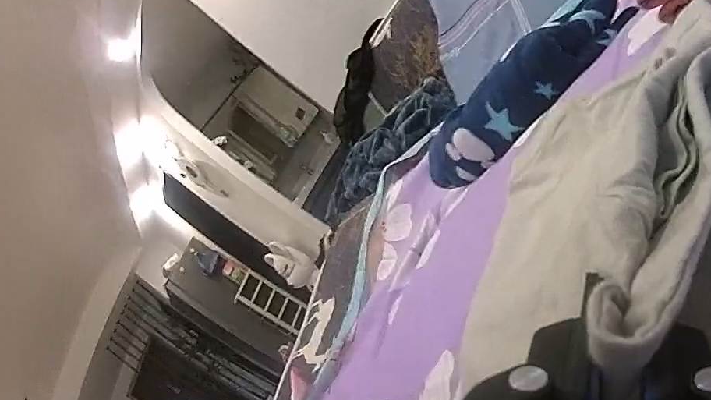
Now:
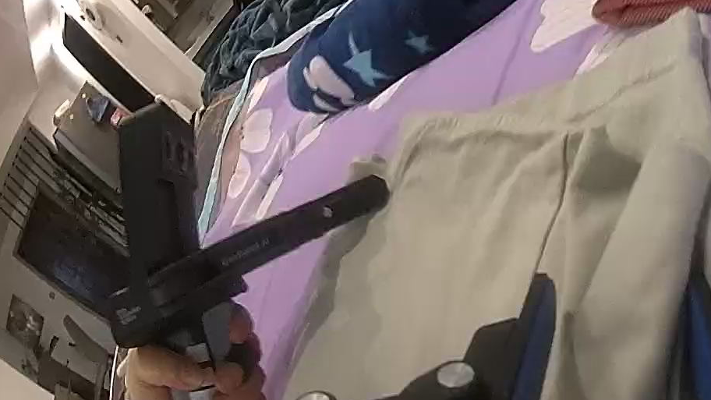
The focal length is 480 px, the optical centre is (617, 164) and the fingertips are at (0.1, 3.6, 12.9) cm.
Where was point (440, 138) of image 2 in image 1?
[582, 106]
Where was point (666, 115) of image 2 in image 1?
[701, 29]
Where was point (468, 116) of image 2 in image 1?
[597, 90]
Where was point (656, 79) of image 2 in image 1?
[695, 24]
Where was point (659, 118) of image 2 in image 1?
[698, 33]
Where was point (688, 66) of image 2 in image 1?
[707, 9]
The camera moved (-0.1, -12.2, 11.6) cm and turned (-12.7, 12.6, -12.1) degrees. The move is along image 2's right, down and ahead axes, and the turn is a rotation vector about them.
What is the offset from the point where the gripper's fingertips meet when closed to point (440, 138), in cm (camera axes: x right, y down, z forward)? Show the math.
In image 1: (582, 106)
Lens distortion: small
With the camera's turn undone = (582, 106) rotated by (12.7, -12.6, 12.1) degrees = (494, -30)
Parallax in y = -30 − 138 = -168 px
Pixels from centre = -30 − 164 = -194 px
Depth = (focal length × move down − pixels from centre × move ahead) / parallax = (480 × (-12.2) − (-194) × 11.6) / (-168) = (-5856 − (-2250.4)) / (-168) = -3605.6 / (-168) = 21.5 cm
Right of the camera ≈ -8.3 cm
Down from the camera ≈ -1.2 cm
From the fingertips = (right, down, depth) − fingertips = (-8.3, -1.2, 21.5) − (0.1, 3.6, 12.9) = (-8.4, -4.8, 8.6) cm
Between the fingers? no
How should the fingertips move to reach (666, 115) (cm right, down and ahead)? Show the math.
In image 1: (701, 29)
Lens distortion: small
With the camera's turn undone = (701, 29) rotated by (12.7, -12.6, 12.1) degrees = (638, -79)
Parallax in y = -79 − 115 = -194 px
Pixels from centre = -79 − 164 = -243 px
Depth = (focal length × move down − pixels from centre × move ahead) / parallax = (480 × (-12.2) − (-243) × 11.6) / (-194) = (-5856 − (-2818.8)) / (-194) = -3037.2 / (-194) = 15.7 cm
Right of the camera = (x − centre x) × depth / focal length = (666 − 617) × 15.7 / 480 = 1.6 cm
Down from the camera = (y − centre y) × depth / focal length = (115 − 164) × 15.7 / 480 = -1.6 cm
From the fingertips = (right, down, depth) − fingertips = (1.6, -1.6, 15.7) − (0.1, 3.6, 12.9) = (1.5, -5.2, 2.8) cm
Between the fingers? no
